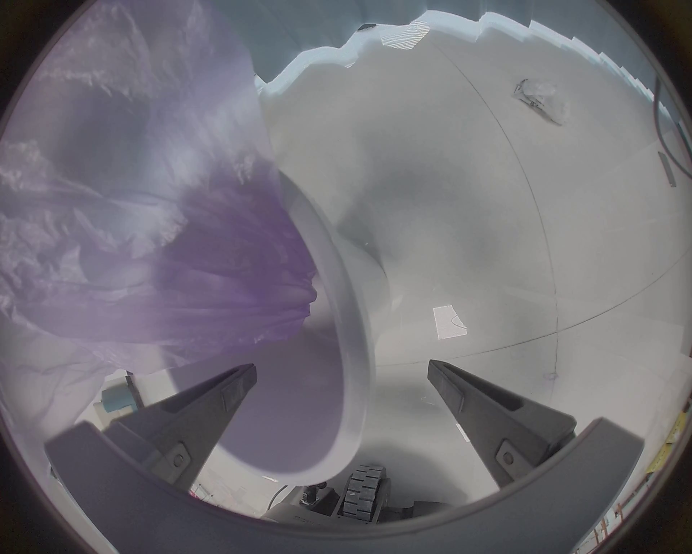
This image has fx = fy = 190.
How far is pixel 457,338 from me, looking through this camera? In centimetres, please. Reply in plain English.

From the viewpoint of this photo, pixel 457,338 is 25.6 centimetres away.

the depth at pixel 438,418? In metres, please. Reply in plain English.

In this image, the depth of pixel 438,418 is roughly 0.259 metres.

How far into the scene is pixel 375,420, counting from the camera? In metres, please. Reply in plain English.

The distance from the camera to pixel 375,420 is 0.299 metres.

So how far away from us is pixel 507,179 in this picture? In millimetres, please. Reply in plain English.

From where the picture was taken, pixel 507,179 is about 218 millimetres away.

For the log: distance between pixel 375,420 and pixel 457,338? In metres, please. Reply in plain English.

The direct distance between pixel 375,420 and pixel 457,338 works out to 0.213 metres.

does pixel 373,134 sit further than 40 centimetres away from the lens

No.

